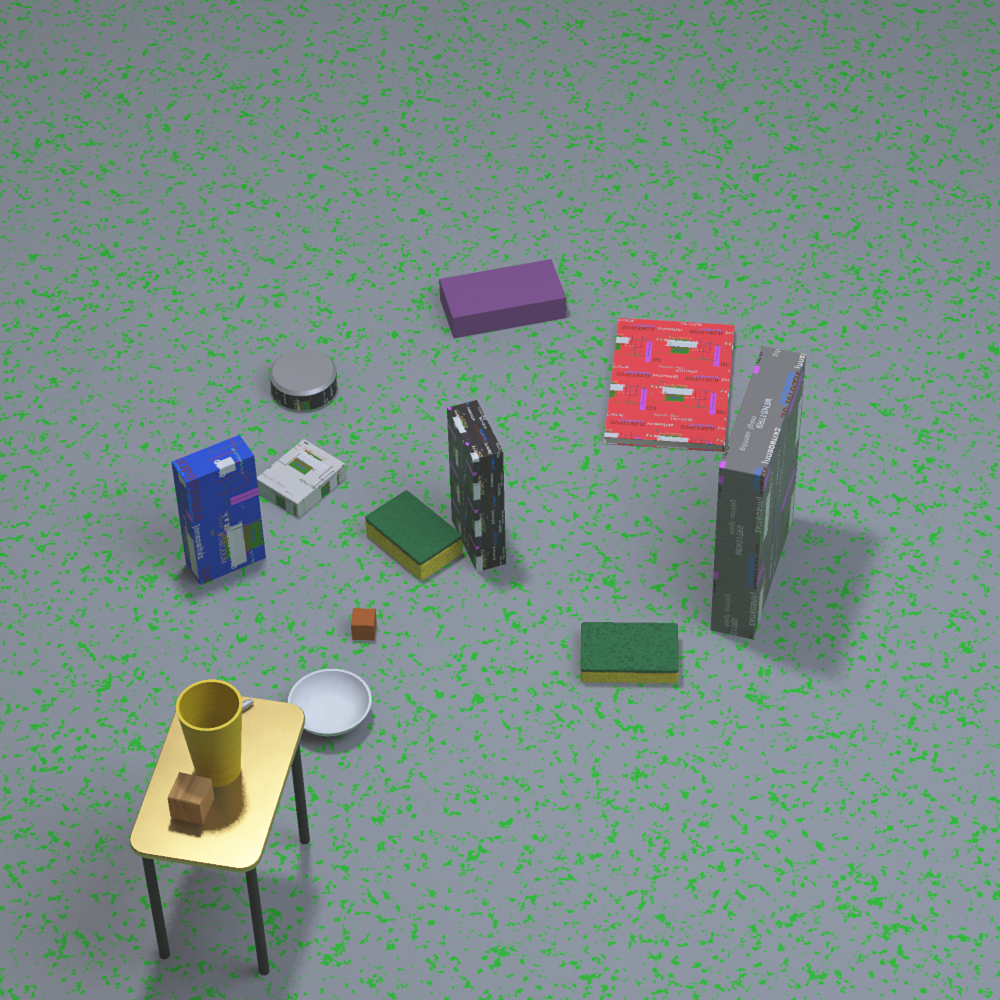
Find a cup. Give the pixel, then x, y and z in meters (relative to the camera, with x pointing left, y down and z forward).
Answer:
(212, 729), at (0.288, 0.230, 2.878)

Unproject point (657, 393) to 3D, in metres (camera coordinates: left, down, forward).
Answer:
(-0.199, -0.134, 3.629)

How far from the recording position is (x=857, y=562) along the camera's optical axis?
3.441 m

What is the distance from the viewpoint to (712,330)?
3.708 metres

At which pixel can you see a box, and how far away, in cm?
[477,485], 333.5 cm

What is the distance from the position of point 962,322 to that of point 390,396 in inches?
29.50

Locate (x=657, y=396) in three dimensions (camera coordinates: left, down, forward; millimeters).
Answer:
(-199, -131, 3626)

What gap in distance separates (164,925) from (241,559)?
1.846 feet

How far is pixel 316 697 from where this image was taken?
3.303 metres

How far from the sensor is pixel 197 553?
3.396m

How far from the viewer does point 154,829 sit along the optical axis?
2922mm

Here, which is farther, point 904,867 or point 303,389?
point 303,389

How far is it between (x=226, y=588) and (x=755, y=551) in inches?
25.31

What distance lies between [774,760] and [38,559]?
0.924 metres

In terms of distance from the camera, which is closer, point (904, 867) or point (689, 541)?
point (904, 867)

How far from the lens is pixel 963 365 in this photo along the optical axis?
12.050ft

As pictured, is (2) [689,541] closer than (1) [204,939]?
No

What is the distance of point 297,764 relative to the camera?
3065 mm

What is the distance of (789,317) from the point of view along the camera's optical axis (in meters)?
3.741
